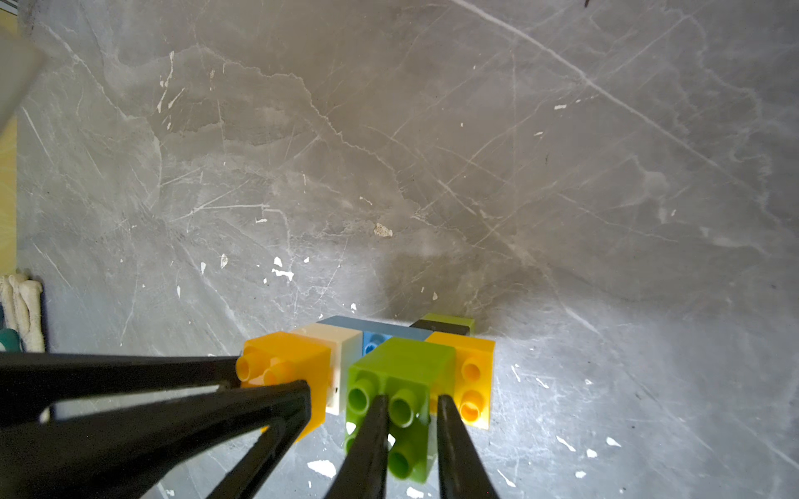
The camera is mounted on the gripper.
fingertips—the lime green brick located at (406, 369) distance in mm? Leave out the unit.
15
